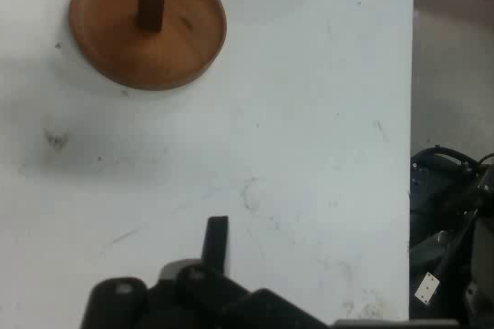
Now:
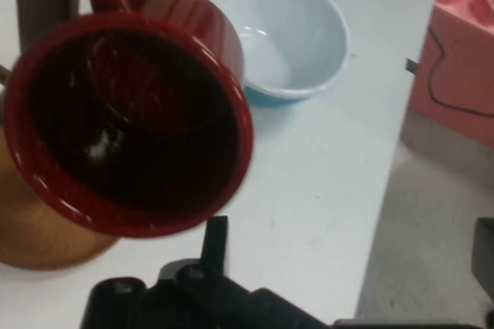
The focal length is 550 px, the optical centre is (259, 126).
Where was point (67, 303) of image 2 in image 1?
[193, 109]
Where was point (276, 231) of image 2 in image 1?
[334, 35]
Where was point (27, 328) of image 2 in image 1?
[170, 130]
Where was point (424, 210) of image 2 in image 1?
[439, 58]
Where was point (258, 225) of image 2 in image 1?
[318, 33]
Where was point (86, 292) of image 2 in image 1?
[203, 100]
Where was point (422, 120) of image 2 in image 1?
out of view
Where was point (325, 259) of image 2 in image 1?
[379, 48]
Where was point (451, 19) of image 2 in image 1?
out of view
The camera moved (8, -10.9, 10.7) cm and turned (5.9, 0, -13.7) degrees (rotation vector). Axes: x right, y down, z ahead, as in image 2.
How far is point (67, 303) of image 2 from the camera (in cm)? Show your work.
Match in image 1: (193, 109)
Lens distortion: small
Corrected for the turn = (193, 109) rotated by (-5.9, 0, 13.7) degrees = (192, 150)
Parallax in y = 150 - 303 = -153 px
Pixels from centre = 150 - 126 = 24 px
Depth = (focal length * move down - pixels from centre * move ahead) / parallax = (550 * (-10.9) - 24 * 10.7) / (-153) = (-5995 - 256.8) / (-153) = -6251.8 / (-153) = 40.9 cm
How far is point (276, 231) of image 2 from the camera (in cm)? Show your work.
Match in image 1: (334, 35)
Lens distortion: small
Corrected for the turn = (334, 35) rotated by (-5.9, 0, 13.7) degrees = (346, 112)
Parallax in y = 112 - 231 = -119 px
Pixels from centre = 112 - 126 = -14 px
Depth = (focal length * move down - pixels from centre * move ahead) / parallax = (550 * (-10.9) - (-14) * 10.7) / (-119) = (-5995 - (-149.8)) / (-119) = -5845.2 / (-119) = 49.1 cm
